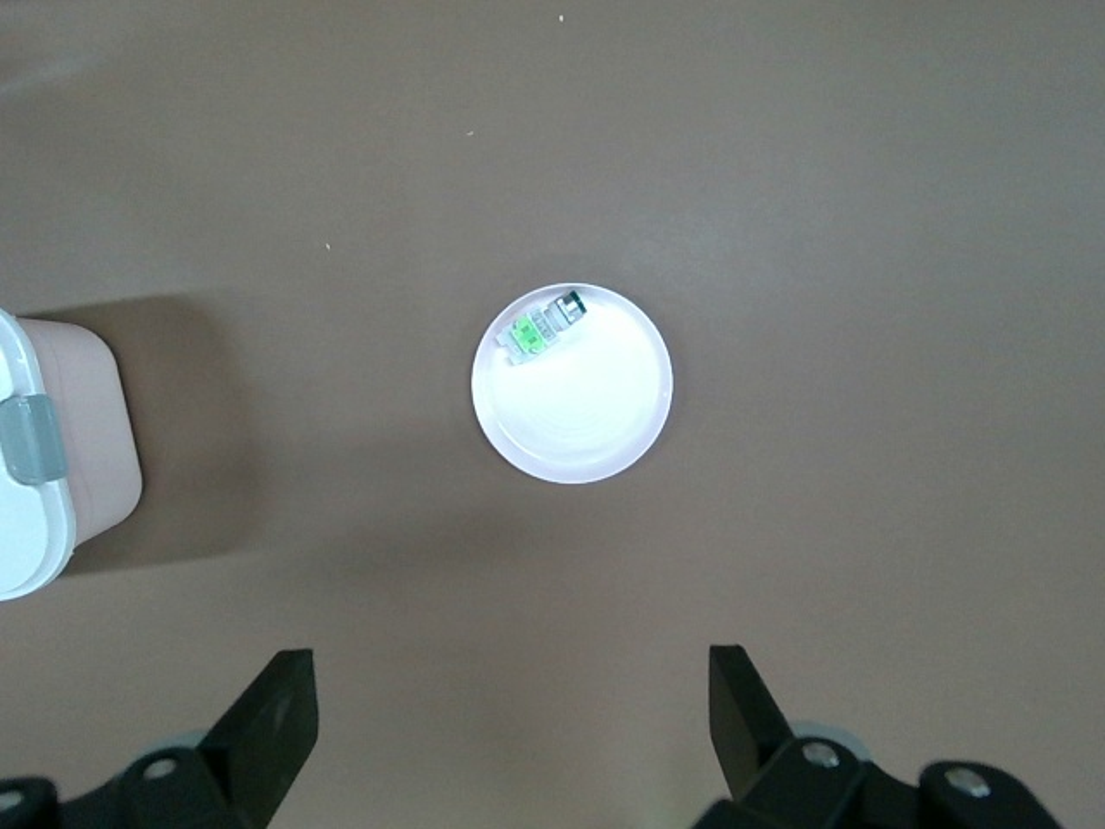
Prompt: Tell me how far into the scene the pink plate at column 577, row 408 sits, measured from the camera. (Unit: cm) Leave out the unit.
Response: 63.2

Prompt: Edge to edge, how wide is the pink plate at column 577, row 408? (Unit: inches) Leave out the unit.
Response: 7.3

